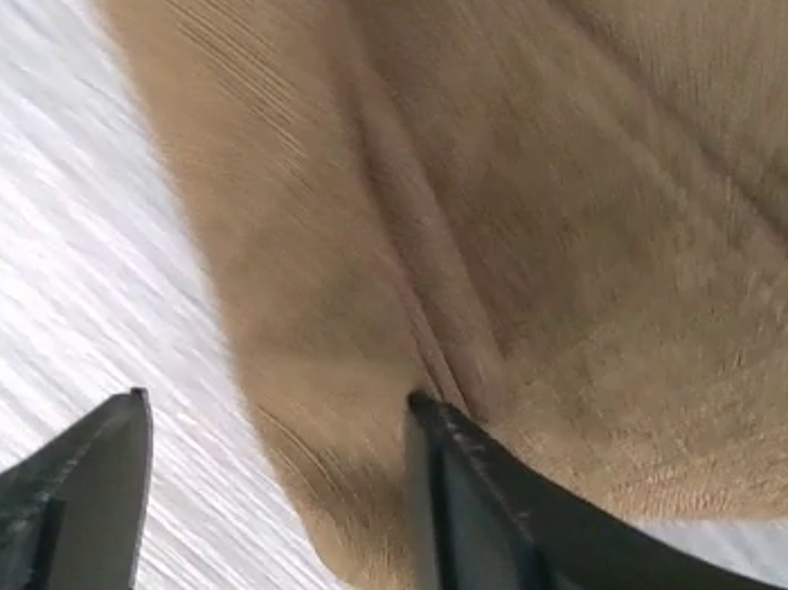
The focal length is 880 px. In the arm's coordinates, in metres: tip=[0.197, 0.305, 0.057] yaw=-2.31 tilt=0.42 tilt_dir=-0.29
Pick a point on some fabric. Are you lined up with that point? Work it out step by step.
Fabric: pixel (577, 100)
Where the gripper would land: (309, 331)
Offset right in the image ≈ 0.044 m
Offset up in the image ≈ 0.048 m
Image right, in the arm's axes = (cos(yaw), sin(yaw)) = (cos(-2.31), sin(-2.31)) = (-0.674, -0.739)
Image up, in the arm's axes = (-sin(yaw), cos(yaw)) = (0.739, -0.674)
Move = offset right × image right + offset up × image up = 0.044 × (-0.674, -0.739) + 0.048 × (0.739, -0.674) = (0.006, -0.065) m
Goal = tip + move = (0.197, 0.305) + (0.006, -0.065) = (0.203, 0.240) m
Distance to move = √(0.006² + (-0.065)²) = 0.065 m
Lined up (within 0.02 m)? 0.065 ≥ 0.02, so no
